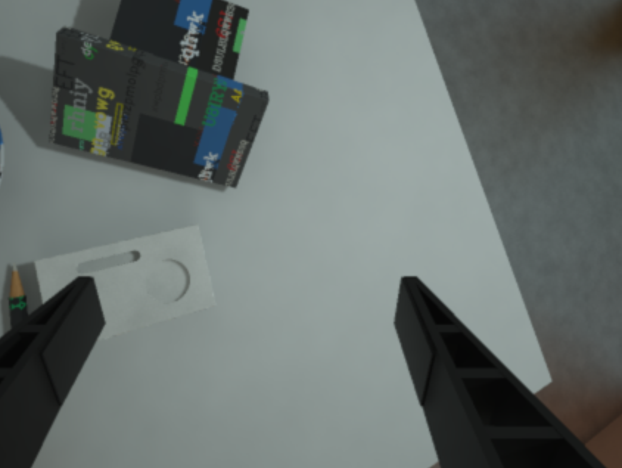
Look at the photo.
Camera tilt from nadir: 23 deg
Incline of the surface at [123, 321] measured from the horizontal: 0 deg
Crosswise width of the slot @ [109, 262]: 7 mm
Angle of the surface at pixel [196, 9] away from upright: 90 deg
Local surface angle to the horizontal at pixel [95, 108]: 45 deg
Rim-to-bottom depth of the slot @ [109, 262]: 5 mm
